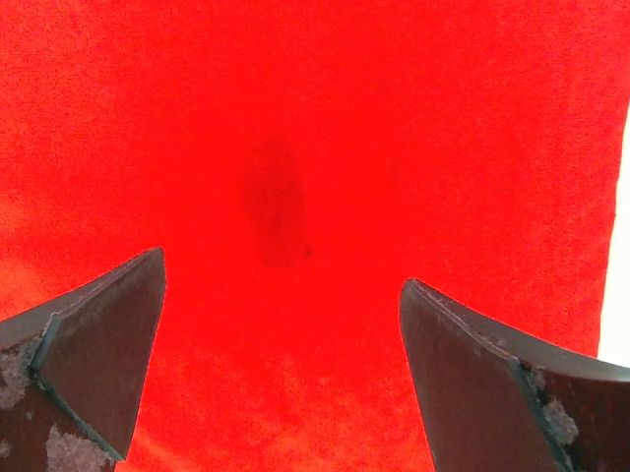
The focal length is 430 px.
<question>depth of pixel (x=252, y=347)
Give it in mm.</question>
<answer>Around 193 mm.</answer>
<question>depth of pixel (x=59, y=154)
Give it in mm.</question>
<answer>Around 170 mm.</answer>
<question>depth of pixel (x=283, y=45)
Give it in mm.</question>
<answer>Around 157 mm.</answer>
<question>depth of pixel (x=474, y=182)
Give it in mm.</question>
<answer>Around 170 mm.</answer>
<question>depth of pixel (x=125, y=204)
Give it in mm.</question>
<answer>Around 176 mm.</answer>
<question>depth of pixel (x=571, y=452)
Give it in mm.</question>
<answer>Around 65 mm.</answer>
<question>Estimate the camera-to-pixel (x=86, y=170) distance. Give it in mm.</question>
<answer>Around 172 mm.</answer>
